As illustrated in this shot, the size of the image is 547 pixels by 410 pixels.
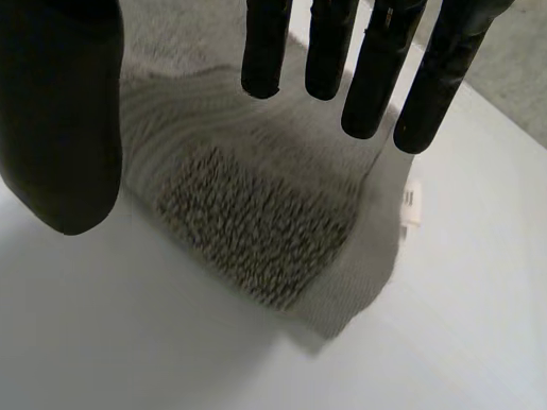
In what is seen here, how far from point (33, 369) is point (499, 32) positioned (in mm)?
653

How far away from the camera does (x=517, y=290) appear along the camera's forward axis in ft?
0.873

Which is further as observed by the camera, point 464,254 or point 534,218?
point 534,218

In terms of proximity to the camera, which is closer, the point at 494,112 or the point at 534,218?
the point at 534,218

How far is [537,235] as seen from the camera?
0.349 metres

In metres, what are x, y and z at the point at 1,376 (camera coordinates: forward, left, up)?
(0.108, 0.071, -0.045)

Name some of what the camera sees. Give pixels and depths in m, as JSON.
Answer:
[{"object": "small white tag", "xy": [411, 203], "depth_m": 0.266}]

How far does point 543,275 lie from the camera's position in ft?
0.986

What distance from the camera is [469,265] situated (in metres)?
0.254

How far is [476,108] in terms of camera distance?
54.2cm

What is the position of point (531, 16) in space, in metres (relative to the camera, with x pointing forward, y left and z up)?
(0.545, -0.339, 0.248)

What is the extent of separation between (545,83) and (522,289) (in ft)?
1.418

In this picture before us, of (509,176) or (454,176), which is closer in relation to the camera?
(454,176)

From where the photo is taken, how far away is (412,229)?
24.5 centimetres

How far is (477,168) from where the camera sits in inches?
14.73

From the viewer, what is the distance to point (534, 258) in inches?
12.29

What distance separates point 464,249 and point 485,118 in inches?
13.35

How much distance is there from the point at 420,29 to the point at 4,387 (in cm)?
64.7
